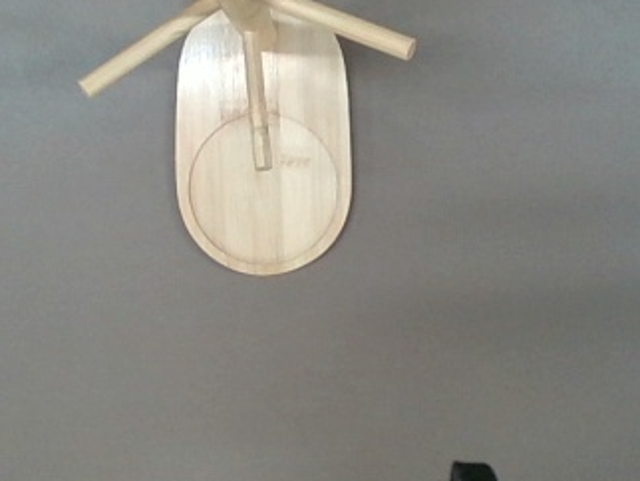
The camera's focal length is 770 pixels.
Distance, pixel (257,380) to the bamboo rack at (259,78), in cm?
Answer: They're about 28.8 centimetres apart.
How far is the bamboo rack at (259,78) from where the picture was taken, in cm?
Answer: Approximately 44.8 centimetres.
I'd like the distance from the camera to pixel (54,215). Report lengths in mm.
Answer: Maybe 617 millimetres.
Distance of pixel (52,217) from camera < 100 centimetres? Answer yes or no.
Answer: yes
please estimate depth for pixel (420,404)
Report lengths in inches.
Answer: It's 25.6 inches away.
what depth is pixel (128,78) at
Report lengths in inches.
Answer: Looks like 23.7 inches.
